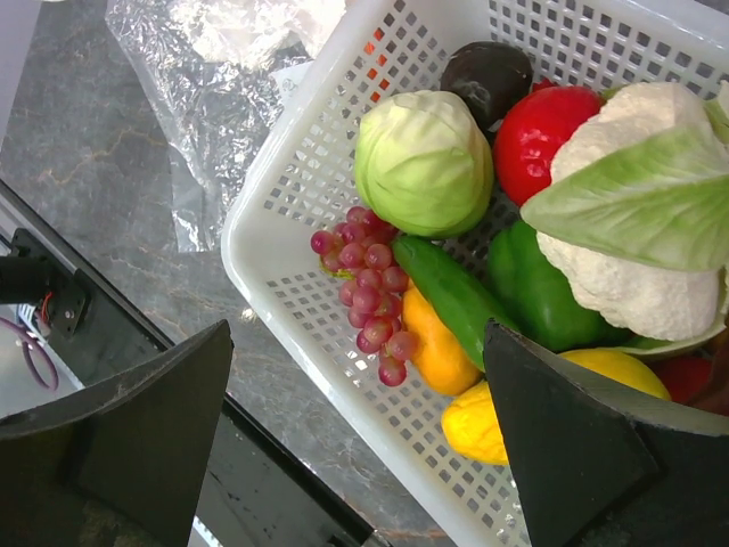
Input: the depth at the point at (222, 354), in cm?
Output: about 14.1 cm
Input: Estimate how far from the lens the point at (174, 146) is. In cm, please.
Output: about 49.7 cm
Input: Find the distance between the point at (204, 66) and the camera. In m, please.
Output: about 0.478 m
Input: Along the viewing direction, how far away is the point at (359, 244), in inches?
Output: about 12.4 in
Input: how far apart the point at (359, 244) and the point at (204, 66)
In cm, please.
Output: about 31.1 cm
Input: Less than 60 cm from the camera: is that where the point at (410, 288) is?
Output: yes
